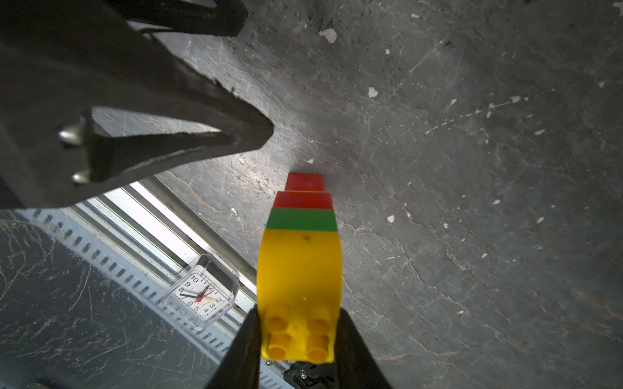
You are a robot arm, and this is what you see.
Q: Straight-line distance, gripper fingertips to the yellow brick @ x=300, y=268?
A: I'd put it at 2.3 cm.
